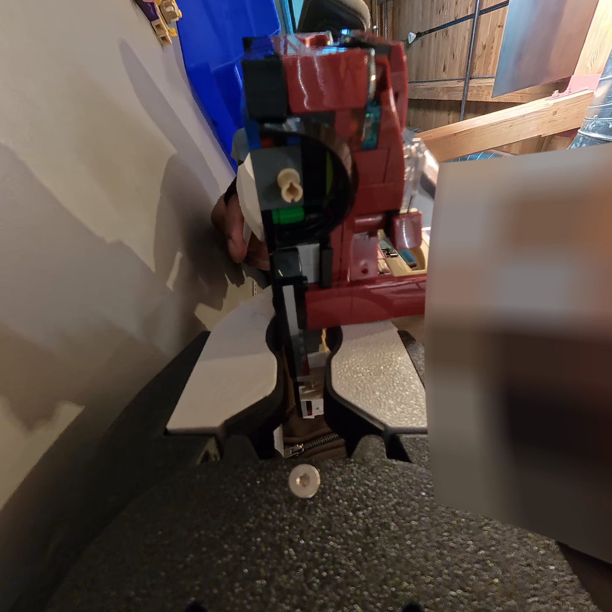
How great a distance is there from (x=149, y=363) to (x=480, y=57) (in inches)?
178.06

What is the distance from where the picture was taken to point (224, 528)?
4.4 cm

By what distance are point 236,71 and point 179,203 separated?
0.186m

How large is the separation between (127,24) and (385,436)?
0.267m

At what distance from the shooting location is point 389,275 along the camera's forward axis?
0.091 m

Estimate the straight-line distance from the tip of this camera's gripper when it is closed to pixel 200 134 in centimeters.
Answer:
22.6

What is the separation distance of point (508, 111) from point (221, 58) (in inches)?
87.45

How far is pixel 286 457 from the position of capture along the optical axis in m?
0.282

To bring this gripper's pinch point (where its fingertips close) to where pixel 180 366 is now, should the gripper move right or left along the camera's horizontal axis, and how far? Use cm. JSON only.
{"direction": "left", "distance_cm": 3.8}

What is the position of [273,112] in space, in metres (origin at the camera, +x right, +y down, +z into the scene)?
(-0.008, -0.046, 0.062)

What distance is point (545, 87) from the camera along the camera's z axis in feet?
6.078

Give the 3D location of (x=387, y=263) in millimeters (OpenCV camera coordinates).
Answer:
(30, -16, 94)

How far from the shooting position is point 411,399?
6.9cm

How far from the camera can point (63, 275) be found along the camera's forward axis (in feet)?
0.263

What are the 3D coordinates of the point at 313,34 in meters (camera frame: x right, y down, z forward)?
(0.002, -0.071, 0.067)

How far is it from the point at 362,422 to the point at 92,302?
0.315 feet

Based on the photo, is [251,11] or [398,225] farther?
[251,11]

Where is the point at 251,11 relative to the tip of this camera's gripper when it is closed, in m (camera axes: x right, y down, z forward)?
(-0.053, -0.281, 0.109)

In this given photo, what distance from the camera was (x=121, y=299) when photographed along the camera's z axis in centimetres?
10.1

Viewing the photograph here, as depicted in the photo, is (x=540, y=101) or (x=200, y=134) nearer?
(x=200, y=134)

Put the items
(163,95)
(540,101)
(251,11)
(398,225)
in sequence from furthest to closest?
(540,101) > (251,11) > (163,95) > (398,225)

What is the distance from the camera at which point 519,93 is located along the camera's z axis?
207.8cm

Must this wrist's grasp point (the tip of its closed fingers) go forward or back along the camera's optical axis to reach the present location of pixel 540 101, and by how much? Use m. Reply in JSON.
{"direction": "forward", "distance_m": 1.499}

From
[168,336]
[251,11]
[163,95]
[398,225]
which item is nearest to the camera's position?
[398,225]

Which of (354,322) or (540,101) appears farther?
(540,101)

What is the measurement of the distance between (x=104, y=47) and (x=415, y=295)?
0.196m

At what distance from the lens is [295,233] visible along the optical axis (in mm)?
79
